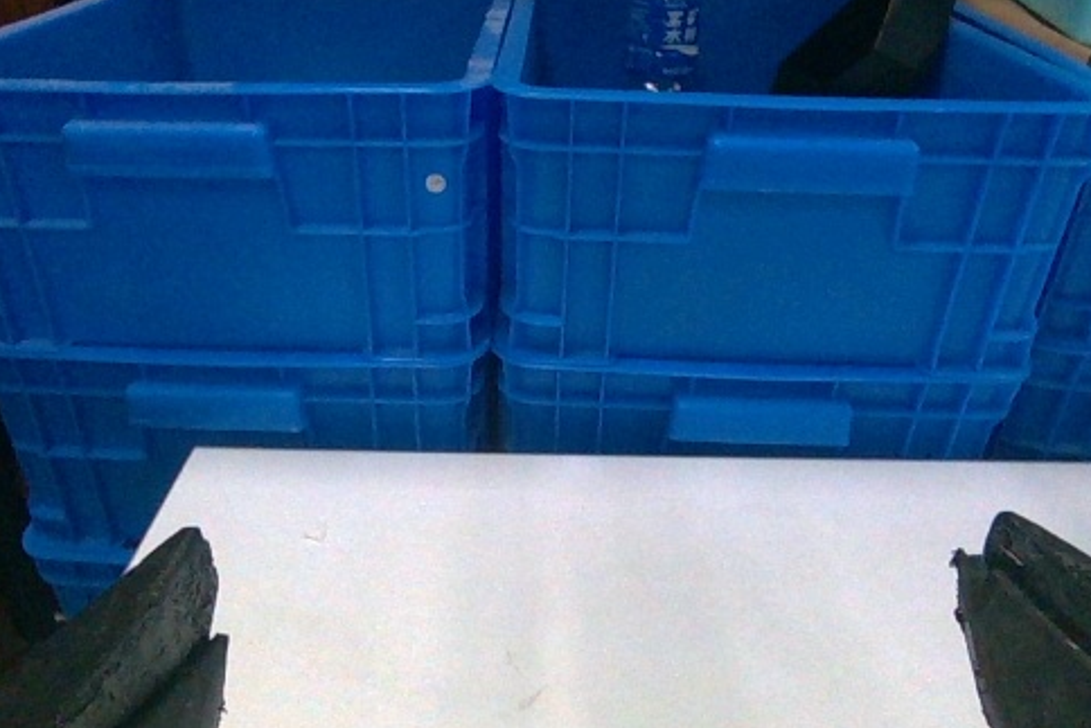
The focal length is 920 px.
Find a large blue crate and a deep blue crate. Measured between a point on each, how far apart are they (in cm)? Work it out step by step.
Large blue crate: at (104, 424), depth: about 55.2 cm
Deep blue crate: at (636, 409), depth: about 53.9 cm
Gap in the image plane: about 32.1 cm
Depth gap = 55.2 - 53.9 = 1.3 cm
Total distance = sqrt(gap in the image plane^2 + depth gap^2) = sqrt(32.1^2 + 1.3^2) = 32.1 cm
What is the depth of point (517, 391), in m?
0.540
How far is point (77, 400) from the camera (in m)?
0.543
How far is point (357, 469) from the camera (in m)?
0.521
